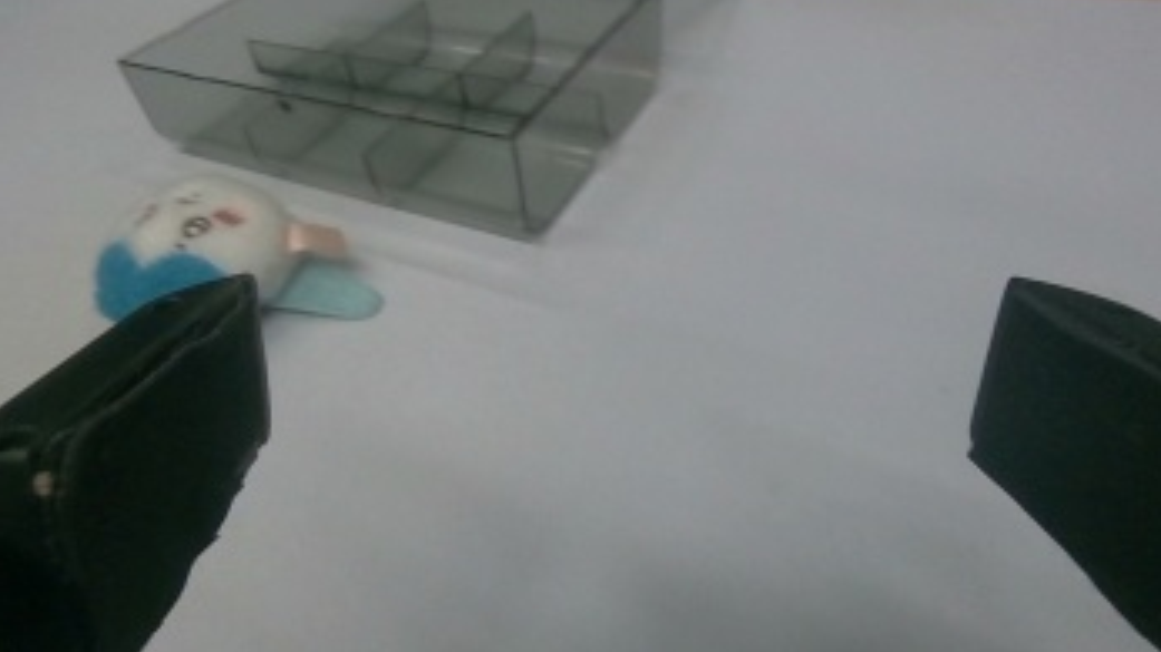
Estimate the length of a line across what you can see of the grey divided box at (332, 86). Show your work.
Real size ≈ 20.4 cm
Edges: (124, 76), (642, 103)
Apparent size = √((642 - 124)² + (103 - 76)²) = 519 px
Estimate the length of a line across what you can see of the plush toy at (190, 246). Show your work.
Real size ≈ 7.1 cm
Edges: (104, 248), (342, 245)
Apparent size = √((342 - 104)² + (248 - 245)²) = 238 px
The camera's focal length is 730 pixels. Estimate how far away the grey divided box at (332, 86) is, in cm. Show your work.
Distance = focal length · real size / apparent size = 730 · 20.4 / 519 = 28.7 cm
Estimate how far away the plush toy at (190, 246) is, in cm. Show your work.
Distance = focal length · real size / apparent size = 730 · 7.1 / 238 = 21.8 cm
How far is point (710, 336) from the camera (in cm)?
20.7
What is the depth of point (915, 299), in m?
0.209
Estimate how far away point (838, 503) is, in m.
0.166
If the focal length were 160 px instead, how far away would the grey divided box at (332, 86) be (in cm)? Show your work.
Distance = focal length · real size / apparent size = 160 · 20.4 / 519 = 6.3 cm
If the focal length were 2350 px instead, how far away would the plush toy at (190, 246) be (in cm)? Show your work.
Distance = focal length · real size / apparent size = 2350 · 7.1 / 238 = 70.1 cm
